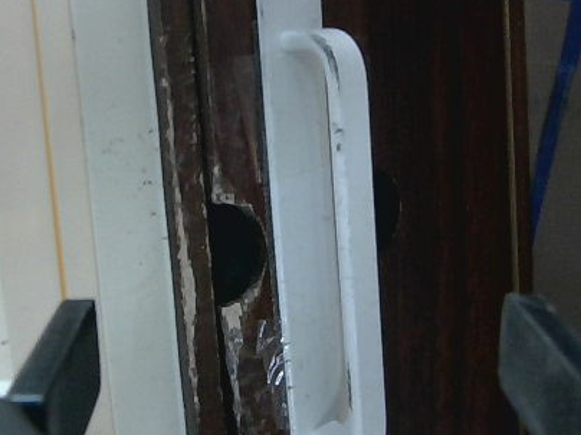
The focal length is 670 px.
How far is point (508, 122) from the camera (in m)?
0.34
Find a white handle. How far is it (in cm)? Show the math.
Position in the image: (319, 170)
Opposite edges: (274, 232), (373, 225)
Span in the image = sqrt((373 - 274)^2 + (232 - 225)^2) = 99 px
Physical span ≈ 3.8 cm
Distance from the camera = focal length * physical span / span in the image = 670 * 3.8 / 99 = 25.7 cm
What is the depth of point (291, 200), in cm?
25.3
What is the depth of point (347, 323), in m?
0.24
